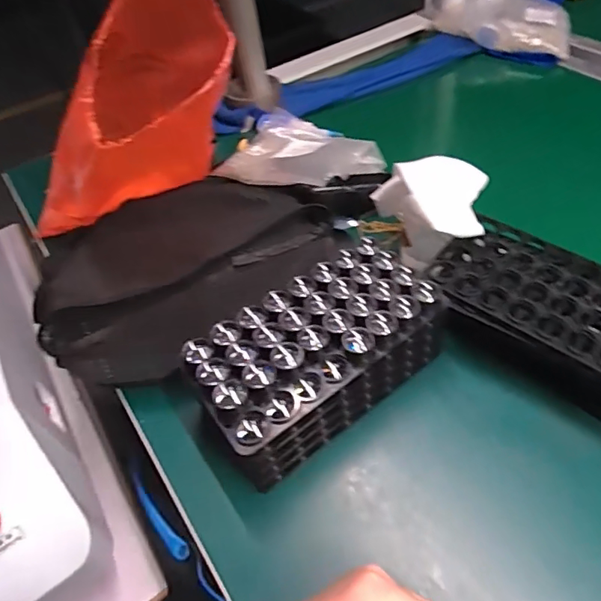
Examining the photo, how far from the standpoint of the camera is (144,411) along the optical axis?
446 mm

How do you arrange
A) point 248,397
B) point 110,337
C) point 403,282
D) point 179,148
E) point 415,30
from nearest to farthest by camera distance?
point 248,397, point 403,282, point 110,337, point 179,148, point 415,30

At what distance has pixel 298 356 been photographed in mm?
362

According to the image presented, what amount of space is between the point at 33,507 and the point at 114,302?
0.201m

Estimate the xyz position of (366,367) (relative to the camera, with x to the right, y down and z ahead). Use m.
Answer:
(0.049, 0.049, 0.364)

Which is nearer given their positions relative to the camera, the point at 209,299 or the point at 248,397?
the point at 248,397

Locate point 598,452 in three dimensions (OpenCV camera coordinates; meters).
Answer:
(0.235, 0.120, 0.377)

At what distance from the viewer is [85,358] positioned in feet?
1.629

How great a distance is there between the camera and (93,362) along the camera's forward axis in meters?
0.498

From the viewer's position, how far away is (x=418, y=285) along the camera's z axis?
1.274 feet

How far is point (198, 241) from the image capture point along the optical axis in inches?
21.06

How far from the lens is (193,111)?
0.591 m

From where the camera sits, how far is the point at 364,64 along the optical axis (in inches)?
33.04

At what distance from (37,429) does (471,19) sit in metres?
0.900

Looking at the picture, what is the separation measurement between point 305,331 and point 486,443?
18.3 cm

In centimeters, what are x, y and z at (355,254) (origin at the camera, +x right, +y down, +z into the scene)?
(4.7, -4.0, 41.6)

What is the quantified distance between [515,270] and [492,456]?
0.510 ft

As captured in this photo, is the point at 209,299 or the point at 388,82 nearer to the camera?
the point at 209,299

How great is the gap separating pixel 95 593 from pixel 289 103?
634 mm

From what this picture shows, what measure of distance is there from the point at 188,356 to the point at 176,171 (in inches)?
13.83

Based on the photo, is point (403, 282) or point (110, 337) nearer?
point (403, 282)

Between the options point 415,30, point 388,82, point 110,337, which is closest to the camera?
point 110,337

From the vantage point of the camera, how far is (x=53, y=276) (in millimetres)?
551
